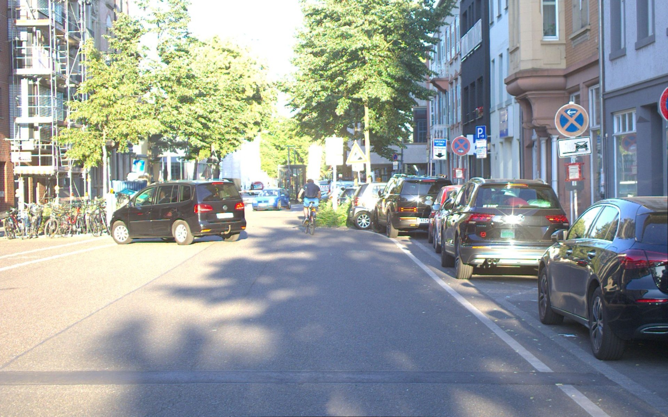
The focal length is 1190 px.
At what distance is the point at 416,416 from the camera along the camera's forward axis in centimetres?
791

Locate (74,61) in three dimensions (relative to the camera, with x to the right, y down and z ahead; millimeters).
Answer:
(-12956, -7147, 59952)

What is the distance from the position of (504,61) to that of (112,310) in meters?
36.2

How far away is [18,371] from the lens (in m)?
9.70

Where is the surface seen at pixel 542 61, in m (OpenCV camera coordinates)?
(5.88, -3.95, 33.20)

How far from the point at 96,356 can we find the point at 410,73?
33000mm

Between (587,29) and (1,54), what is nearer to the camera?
(587,29)

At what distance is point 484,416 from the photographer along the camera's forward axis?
25.9ft

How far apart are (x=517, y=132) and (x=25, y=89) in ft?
69.0

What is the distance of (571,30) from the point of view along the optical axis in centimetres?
3315

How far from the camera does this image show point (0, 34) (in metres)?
48.0

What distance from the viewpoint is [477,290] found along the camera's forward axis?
57.4 feet

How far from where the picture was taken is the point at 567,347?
453 inches

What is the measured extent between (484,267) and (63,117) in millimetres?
33609

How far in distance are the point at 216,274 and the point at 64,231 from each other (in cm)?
1831

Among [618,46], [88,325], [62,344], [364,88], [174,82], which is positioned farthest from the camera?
[174,82]

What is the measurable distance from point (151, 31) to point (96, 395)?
152 ft

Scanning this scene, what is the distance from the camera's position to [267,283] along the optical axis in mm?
18320

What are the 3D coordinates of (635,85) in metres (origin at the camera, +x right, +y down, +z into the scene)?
(6.82, -2.65, 26.76)

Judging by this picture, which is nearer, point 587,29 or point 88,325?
point 88,325

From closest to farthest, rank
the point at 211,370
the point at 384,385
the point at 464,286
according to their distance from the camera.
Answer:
the point at 384,385, the point at 211,370, the point at 464,286

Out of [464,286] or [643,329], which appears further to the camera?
[464,286]

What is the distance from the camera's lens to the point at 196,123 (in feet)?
169
